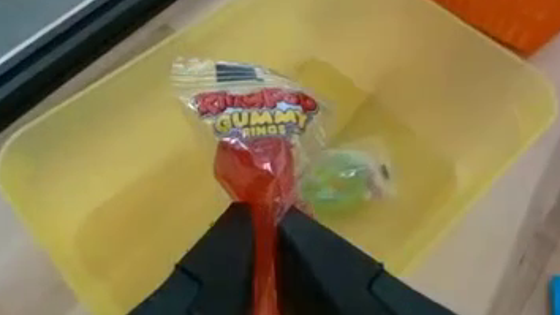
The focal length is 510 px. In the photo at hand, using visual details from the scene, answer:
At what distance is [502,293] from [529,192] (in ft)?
0.18

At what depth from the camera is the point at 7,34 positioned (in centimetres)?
134.8

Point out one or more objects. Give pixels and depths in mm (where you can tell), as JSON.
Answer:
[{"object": "clear wrapper", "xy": [252, 124]}, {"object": "yellow tub", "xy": [103, 189], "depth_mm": 228}, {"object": "green candy", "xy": [342, 178], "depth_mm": 238}]

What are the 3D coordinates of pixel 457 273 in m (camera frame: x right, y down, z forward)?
(0.077, 0.050, 0.237)

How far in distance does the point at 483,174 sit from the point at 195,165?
0.431 ft

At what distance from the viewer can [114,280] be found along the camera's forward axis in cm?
21.5

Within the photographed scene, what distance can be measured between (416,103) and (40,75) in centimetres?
19.1

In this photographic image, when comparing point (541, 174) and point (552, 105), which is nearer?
point (552, 105)

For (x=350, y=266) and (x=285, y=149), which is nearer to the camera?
(x=350, y=266)

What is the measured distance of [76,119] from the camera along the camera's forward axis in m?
0.19

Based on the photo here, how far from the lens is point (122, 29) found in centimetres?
27.9

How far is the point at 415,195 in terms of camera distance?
0.829ft

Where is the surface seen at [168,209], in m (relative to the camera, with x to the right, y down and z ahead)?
(-0.052, 0.024, 0.235)

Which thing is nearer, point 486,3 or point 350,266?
point 350,266

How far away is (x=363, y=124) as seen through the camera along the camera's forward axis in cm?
27.1

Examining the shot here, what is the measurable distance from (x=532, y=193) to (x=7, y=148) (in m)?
0.23

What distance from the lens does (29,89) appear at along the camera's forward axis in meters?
0.25

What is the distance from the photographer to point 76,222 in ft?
0.73
